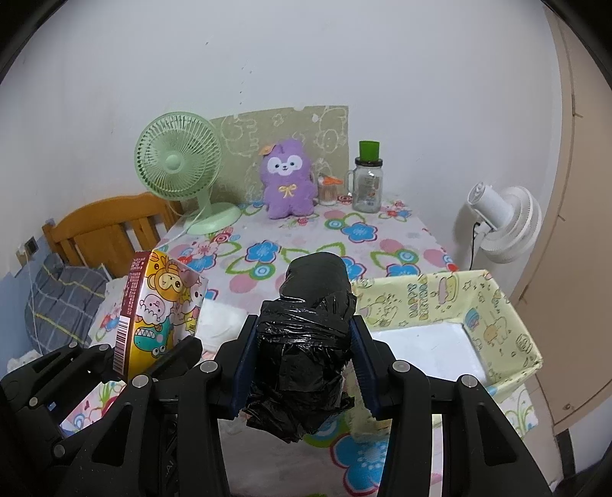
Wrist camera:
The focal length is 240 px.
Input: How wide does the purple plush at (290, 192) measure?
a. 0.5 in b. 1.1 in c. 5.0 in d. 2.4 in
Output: c
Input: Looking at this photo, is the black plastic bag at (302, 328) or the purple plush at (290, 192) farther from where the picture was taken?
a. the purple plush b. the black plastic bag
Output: a
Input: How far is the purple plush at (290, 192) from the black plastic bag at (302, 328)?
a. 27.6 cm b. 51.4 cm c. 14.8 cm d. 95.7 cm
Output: b
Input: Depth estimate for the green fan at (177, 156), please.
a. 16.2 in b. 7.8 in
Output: a
